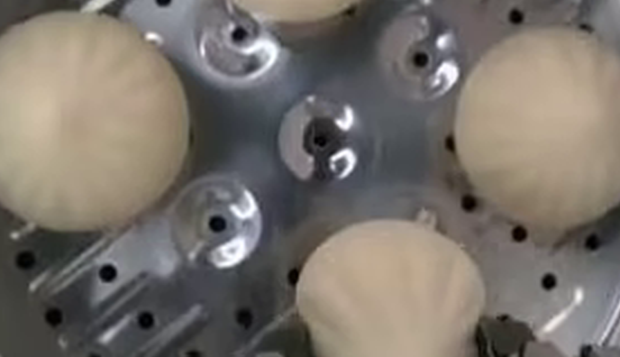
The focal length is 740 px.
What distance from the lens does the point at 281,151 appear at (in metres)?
0.290

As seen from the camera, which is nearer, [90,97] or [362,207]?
[90,97]

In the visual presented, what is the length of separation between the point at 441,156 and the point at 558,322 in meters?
0.082

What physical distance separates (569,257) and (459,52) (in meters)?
0.093

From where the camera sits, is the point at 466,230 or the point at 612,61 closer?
the point at 612,61

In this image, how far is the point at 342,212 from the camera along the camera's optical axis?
0.954ft

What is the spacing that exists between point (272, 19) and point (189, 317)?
0.117 m

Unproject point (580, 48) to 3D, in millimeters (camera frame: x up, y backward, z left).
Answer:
(48, -265, -100)

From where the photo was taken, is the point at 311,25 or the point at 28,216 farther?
the point at 311,25

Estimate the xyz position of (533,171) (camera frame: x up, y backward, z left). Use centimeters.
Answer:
(0.2, -26.2, -8.1)

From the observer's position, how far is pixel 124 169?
254mm

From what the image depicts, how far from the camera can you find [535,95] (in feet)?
0.855

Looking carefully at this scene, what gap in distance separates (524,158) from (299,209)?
0.088 meters

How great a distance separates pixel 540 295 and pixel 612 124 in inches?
3.13

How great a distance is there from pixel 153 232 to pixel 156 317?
0.032 m

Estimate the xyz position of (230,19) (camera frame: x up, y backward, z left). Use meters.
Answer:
(0.062, -0.291, 0.031)

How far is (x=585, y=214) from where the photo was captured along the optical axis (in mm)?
262

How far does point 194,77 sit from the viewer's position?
290 mm

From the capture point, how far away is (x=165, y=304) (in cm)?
28.6

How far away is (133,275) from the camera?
286 millimetres

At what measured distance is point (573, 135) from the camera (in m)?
0.253
